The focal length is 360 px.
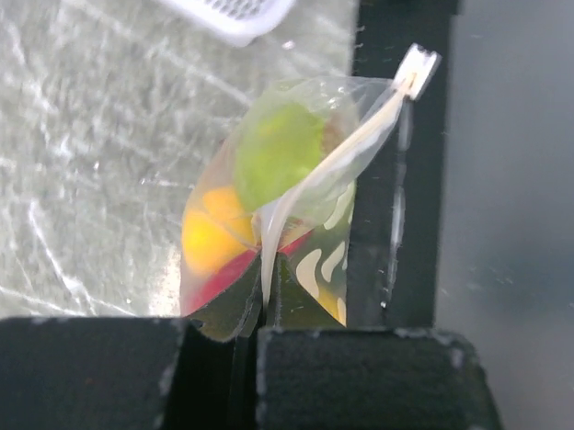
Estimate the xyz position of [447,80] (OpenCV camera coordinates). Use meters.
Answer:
(0.188, -0.158, 0.420)

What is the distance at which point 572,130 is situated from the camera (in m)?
0.438

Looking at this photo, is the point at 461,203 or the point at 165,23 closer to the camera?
the point at 165,23

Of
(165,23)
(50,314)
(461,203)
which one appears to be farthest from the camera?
(461,203)

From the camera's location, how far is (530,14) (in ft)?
1.445

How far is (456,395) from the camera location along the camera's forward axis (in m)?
0.030

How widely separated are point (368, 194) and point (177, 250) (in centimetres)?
21.5

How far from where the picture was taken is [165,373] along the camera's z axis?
0.109ft

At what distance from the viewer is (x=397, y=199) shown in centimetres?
40.3

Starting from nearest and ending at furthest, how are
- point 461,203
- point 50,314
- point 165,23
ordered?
point 50,314, point 165,23, point 461,203

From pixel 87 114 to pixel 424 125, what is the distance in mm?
366

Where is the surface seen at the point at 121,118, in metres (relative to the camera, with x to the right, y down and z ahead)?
(-0.172, -0.100, 0.374)

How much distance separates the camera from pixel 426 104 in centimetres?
41.4

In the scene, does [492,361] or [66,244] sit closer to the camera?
[66,244]

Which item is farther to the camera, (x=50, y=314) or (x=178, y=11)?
(x=178, y=11)

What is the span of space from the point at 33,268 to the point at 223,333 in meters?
0.375

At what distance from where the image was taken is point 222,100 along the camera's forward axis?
38.9 cm

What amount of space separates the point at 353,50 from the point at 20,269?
0.423 metres

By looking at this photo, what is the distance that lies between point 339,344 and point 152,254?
368 mm

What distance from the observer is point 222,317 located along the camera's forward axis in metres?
0.080

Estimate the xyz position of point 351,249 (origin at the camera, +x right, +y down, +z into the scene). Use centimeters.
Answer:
(7.1, 3.8, 39.5)

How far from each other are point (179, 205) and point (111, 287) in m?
0.107

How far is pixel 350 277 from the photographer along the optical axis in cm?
39.3
